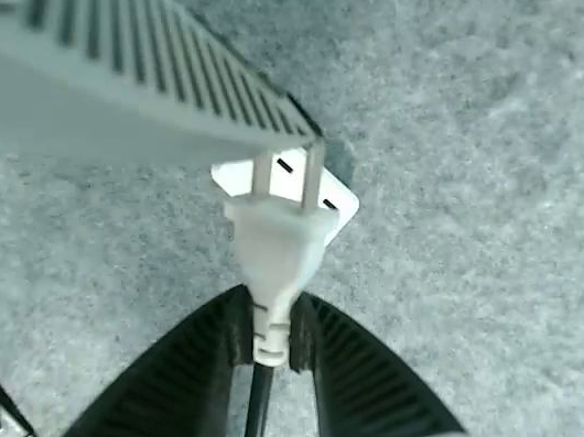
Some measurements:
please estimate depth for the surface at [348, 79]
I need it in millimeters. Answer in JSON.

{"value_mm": 184}

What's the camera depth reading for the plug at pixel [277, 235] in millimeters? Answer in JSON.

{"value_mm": 125}

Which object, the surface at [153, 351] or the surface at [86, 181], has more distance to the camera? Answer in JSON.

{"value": "surface at [86, 181]"}

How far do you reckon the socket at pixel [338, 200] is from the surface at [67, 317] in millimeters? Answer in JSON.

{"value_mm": 119}

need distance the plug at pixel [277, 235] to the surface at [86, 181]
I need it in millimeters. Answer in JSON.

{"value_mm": 102}

